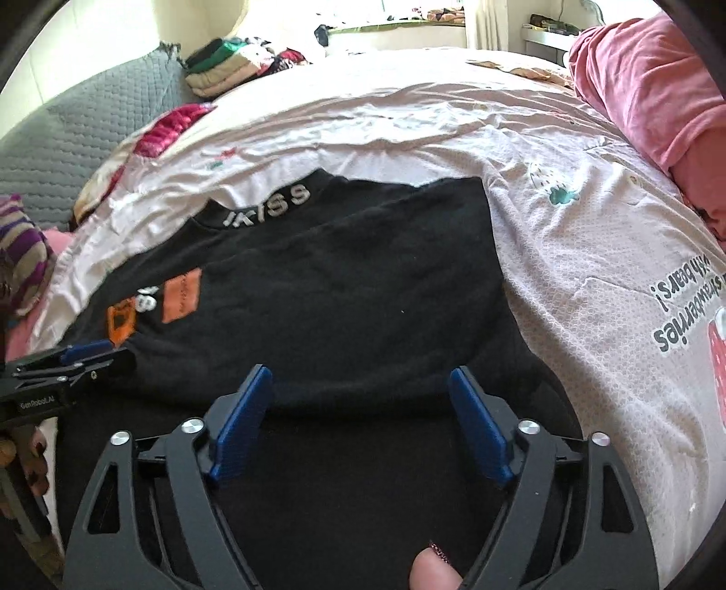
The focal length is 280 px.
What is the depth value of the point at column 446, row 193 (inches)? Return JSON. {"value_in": 7.6}
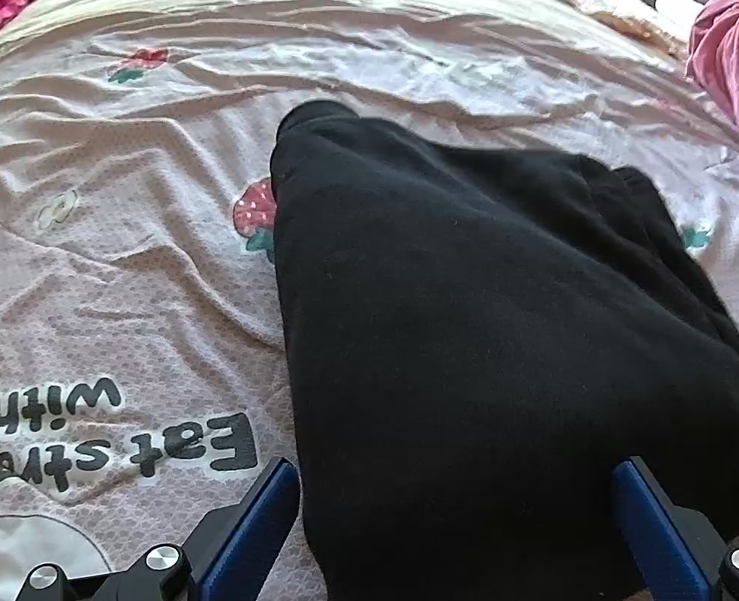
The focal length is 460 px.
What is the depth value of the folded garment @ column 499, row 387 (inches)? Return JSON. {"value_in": 4.4}
